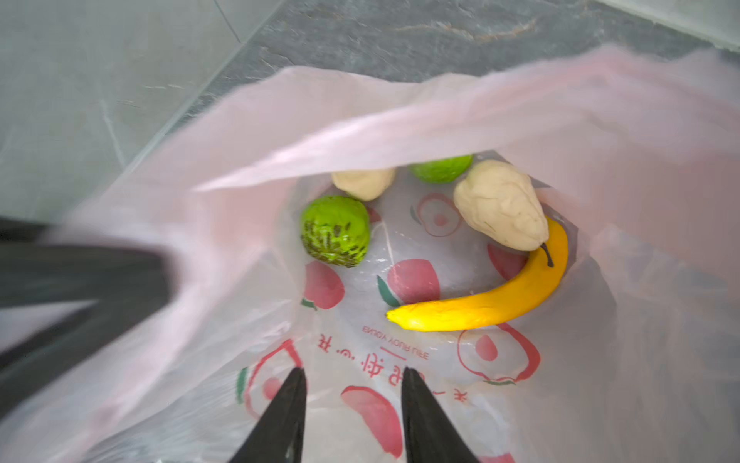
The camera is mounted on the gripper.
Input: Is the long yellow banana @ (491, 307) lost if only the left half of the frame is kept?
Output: yes
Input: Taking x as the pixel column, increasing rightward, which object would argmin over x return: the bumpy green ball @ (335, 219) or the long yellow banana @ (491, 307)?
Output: the bumpy green ball
